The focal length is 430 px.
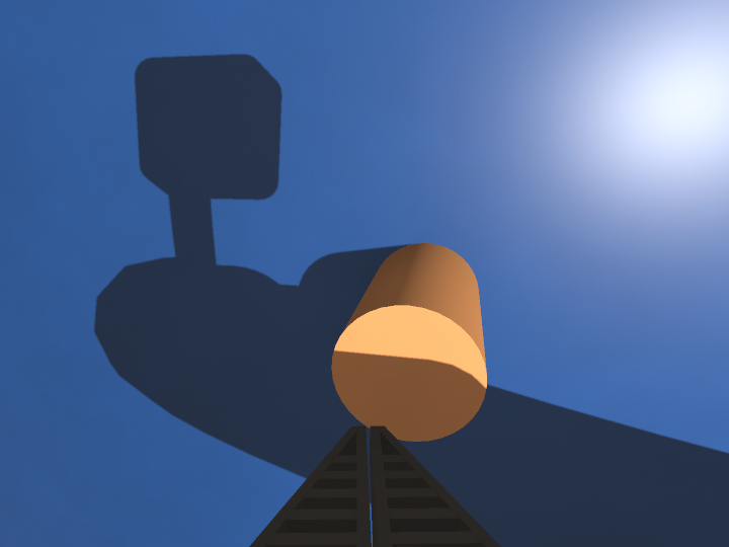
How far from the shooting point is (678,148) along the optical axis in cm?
14.4

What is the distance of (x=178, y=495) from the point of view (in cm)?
25.1

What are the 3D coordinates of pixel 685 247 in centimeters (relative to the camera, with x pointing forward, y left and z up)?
(15.4, -11.4, 0.9)

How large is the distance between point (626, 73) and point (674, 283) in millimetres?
76

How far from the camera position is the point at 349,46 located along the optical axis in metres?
0.155

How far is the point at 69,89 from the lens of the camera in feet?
0.602

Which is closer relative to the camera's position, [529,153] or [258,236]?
[529,153]

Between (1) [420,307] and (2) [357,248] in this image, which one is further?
(2) [357,248]

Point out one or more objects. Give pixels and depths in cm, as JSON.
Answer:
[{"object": "cylinder", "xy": [415, 346], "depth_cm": 11.7}]

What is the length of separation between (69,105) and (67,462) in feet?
0.683

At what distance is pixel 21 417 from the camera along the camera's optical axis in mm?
258

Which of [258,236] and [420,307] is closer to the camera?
[420,307]

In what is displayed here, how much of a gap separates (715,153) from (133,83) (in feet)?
0.707

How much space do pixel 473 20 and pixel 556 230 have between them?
0.257 feet

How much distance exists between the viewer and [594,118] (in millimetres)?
147

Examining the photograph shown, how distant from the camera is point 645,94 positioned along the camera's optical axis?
0.141 metres

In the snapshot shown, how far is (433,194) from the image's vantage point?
6.53 inches

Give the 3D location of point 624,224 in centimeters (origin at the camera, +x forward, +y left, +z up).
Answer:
(15.5, -9.3, 1.8)
